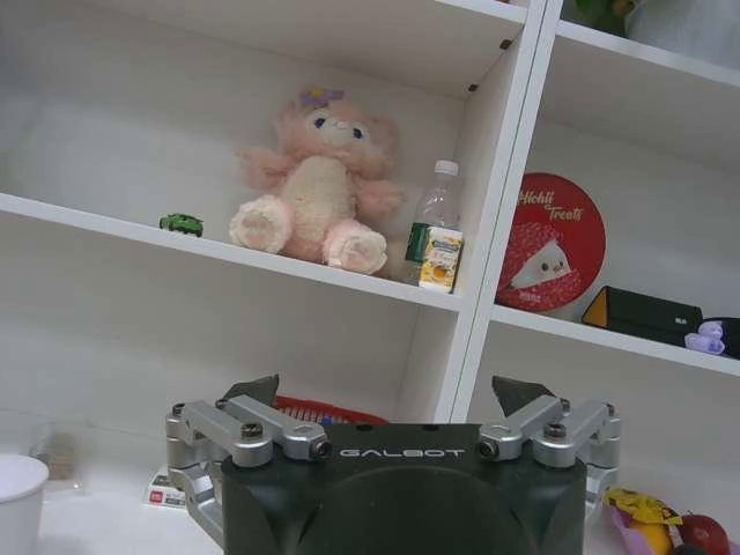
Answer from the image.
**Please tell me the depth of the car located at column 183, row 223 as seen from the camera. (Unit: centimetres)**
55cm.

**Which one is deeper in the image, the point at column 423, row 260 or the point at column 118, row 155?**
The point at column 118, row 155.

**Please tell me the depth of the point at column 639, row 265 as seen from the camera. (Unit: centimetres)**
80cm.

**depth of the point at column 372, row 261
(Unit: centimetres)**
57cm.

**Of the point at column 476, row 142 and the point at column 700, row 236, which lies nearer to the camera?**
The point at column 476, row 142.

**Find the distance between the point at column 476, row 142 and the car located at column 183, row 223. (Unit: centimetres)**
41cm.

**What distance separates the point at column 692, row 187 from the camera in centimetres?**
80cm.

